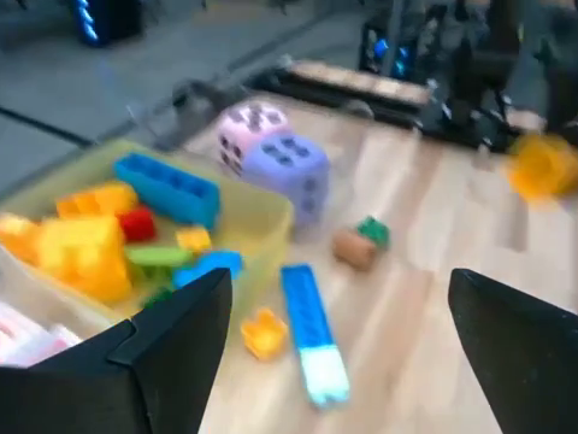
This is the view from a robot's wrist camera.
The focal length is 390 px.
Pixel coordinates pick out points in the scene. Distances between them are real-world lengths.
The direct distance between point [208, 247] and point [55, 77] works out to 3054 mm.
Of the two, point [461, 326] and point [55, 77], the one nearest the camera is point [461, 326].
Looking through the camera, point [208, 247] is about 417 mm away.
